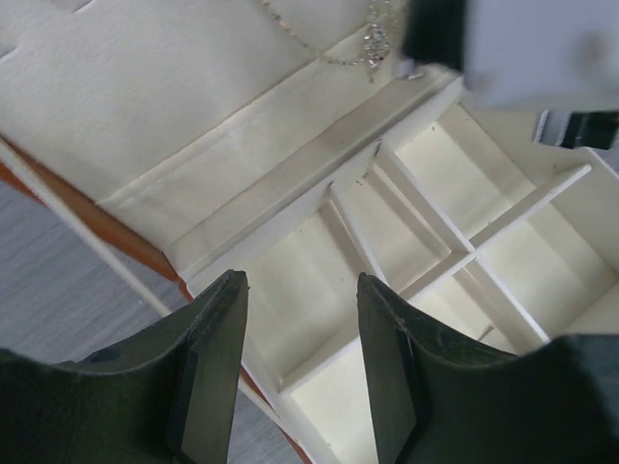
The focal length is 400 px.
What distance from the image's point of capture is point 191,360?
7.8cm

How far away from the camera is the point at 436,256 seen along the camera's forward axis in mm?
265

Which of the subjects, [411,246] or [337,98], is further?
[411,246]

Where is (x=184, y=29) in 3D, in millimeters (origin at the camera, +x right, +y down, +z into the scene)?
(-44, -71, 139)

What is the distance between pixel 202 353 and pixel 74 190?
0.108m

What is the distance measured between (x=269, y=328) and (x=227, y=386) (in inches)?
5.74

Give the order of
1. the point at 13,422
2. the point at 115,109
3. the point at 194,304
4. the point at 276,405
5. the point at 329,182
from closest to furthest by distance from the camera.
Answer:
the point at 13,422 → the point at 194,304 → the point at 115,109 → the point at 276,405 → the point at 329,182

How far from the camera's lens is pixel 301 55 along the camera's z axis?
0.179m

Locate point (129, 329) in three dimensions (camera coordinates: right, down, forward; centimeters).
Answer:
(-12.0, 6.5, 26.3)

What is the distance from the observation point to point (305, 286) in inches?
10.34

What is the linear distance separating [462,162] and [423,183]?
0.105ft

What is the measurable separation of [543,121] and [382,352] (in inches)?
2.78

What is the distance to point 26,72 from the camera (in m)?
0.118

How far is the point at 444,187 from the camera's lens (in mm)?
276

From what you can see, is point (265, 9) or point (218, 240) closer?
point (265, 9)

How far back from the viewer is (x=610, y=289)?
0.845ft

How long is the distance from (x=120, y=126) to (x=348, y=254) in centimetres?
16.1

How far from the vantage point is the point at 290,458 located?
9.68 inches

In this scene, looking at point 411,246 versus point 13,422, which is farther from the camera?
point 411,246

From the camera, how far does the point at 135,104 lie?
0.487ft

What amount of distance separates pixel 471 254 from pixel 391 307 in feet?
0.433

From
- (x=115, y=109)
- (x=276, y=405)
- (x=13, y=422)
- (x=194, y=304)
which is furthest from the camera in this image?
(x=276, y=405)

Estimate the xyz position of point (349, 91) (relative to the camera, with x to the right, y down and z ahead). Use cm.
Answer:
(2.1, -7.4, 21.1)
